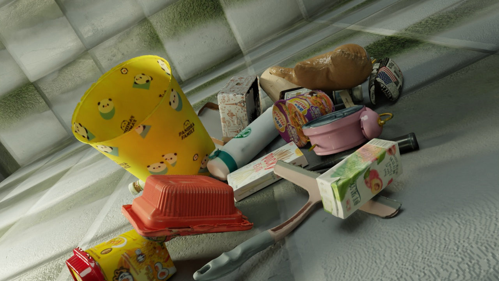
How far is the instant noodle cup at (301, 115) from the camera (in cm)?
76.4
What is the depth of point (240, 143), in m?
0.783
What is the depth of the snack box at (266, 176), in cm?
70.6
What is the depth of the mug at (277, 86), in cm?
101.0
